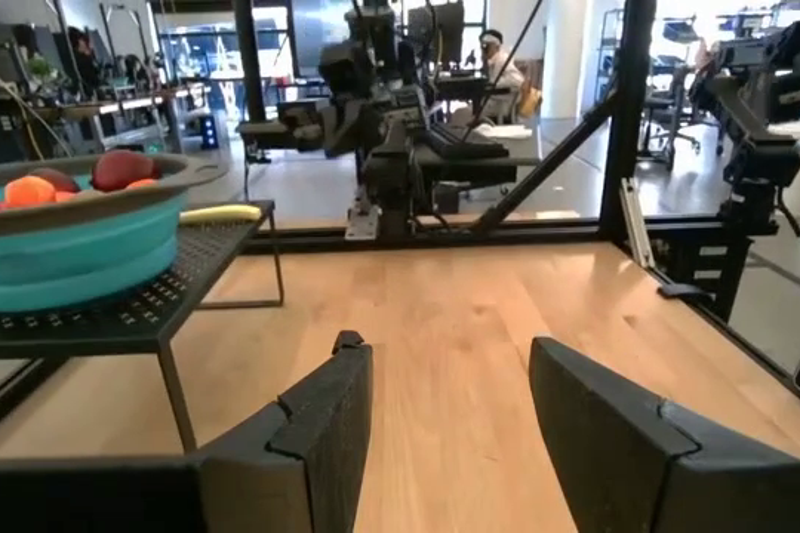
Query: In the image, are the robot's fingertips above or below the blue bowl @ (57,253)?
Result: below
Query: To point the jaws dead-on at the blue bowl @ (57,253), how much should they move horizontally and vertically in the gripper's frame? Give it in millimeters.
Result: 219mm to the left / 32mm down
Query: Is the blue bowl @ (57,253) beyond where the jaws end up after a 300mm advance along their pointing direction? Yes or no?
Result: no
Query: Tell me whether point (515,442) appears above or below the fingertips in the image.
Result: below
